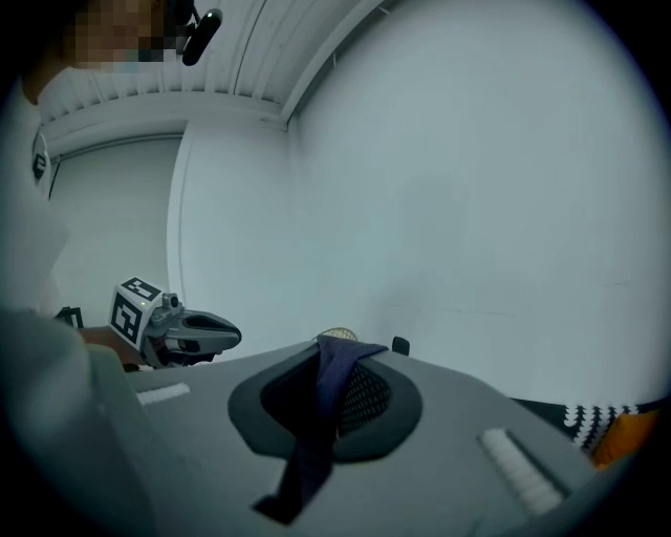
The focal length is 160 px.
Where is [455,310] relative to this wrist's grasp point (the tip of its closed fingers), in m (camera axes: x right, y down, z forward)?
(0.481, 0.123, 0.417)

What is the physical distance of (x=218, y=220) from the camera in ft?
3.998

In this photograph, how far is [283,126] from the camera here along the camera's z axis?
5.113 ft

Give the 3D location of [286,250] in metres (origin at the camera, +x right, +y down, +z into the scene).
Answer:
(-0.475, -0.158, 1.523)

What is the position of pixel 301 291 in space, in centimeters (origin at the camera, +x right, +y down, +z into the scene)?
(-33.6, 25.0, 155.9)

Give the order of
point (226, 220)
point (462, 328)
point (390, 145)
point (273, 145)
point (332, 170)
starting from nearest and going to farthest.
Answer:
point (462, 328), point (390, 145), point (332, 170), point (226, 220), point (273, 145)

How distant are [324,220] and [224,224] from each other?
919mm

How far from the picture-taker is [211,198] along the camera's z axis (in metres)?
1.183

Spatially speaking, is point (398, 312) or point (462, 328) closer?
point (462, 328)

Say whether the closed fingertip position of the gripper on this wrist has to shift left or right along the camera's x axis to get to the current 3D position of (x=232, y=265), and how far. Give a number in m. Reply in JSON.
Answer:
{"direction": "left", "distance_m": 0.904}

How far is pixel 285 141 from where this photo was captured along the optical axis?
1.570m

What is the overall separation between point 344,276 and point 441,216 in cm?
68.2

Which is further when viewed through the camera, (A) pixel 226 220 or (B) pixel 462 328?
(A) pixel 226 220

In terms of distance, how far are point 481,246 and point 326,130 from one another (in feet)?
4.578

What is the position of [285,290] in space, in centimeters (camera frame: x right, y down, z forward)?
(-47.8, 23.2, 149.3)

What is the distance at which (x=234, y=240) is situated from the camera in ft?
4.211

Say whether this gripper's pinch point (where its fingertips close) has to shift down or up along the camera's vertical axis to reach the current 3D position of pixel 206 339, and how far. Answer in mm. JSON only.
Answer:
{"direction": "down", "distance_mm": 41}

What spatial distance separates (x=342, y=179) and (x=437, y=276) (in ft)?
2.781

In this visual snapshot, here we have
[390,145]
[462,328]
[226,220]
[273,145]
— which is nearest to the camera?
[462,328]

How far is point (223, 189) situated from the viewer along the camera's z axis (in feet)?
4.069

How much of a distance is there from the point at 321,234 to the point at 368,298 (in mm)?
634

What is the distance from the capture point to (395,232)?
2.398ft

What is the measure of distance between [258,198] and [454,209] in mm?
1574

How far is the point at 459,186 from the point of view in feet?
1.551

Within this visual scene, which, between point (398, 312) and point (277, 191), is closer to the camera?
point (398, 312)

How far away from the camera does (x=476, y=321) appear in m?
0.455

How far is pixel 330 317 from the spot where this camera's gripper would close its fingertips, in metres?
1.163
